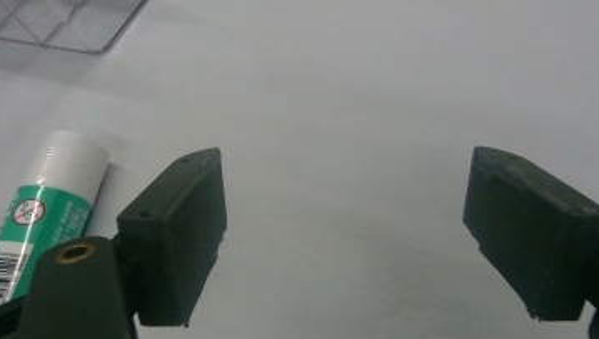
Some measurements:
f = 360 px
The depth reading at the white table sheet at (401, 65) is 17.8 centimetres.
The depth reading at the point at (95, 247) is 6.8 centimetres.
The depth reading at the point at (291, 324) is 12.6 centimetres.
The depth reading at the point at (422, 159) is 15.1 centimetres.
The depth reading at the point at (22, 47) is 22.7 centimetres.
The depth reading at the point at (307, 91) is 17.8 centimetres.
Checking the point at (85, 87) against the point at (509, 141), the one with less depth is the point at (509, 141).
